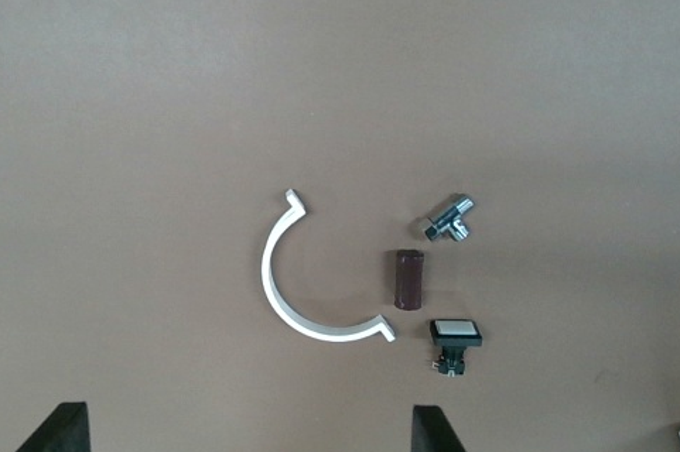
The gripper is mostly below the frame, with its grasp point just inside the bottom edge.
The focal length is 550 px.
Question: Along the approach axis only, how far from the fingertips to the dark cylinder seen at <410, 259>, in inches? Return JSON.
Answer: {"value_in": 16.3}

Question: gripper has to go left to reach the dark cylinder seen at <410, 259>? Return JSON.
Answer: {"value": false}

